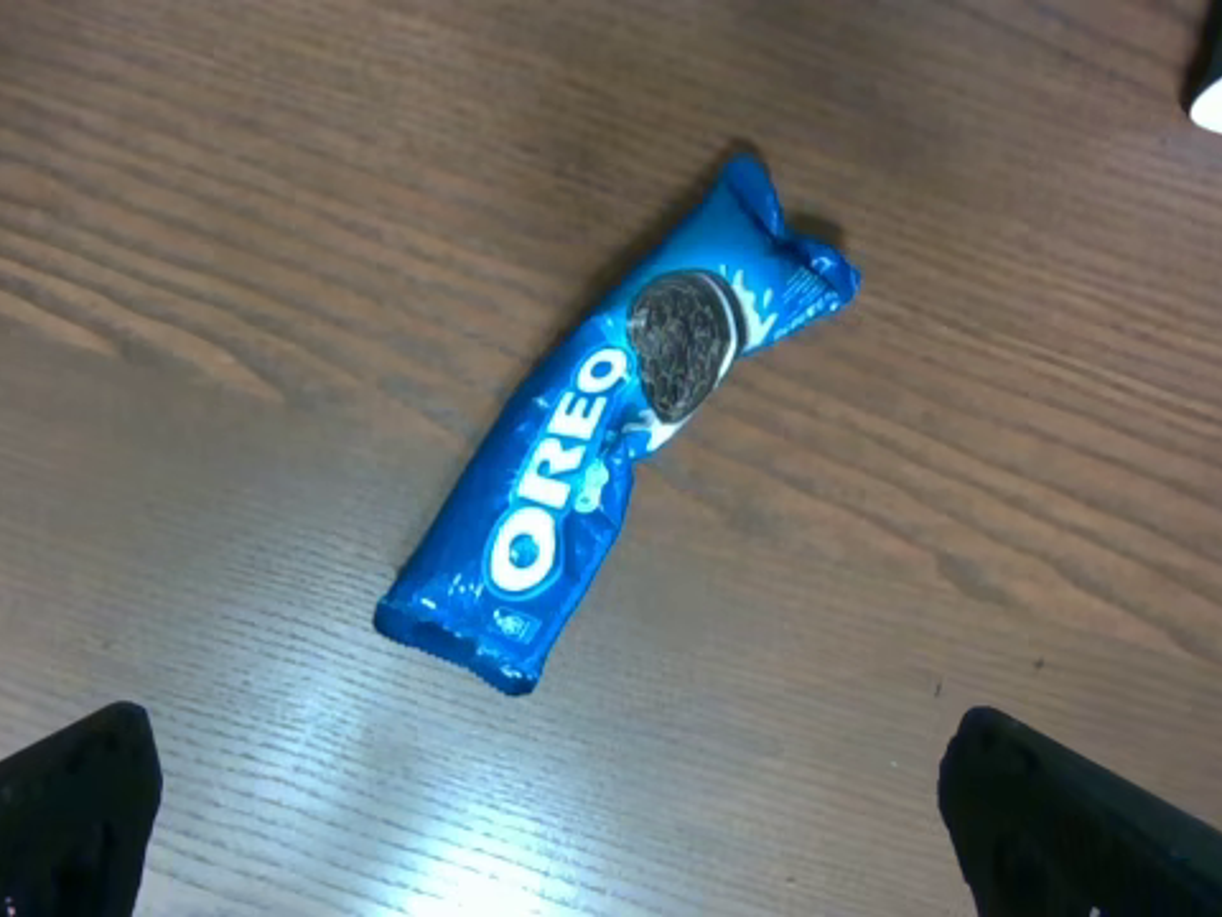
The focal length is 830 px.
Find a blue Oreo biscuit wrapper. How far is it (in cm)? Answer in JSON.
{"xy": [739, 281], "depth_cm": 26.1}
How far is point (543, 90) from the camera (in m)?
0.287
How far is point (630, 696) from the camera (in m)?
0.301
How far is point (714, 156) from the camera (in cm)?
29.0
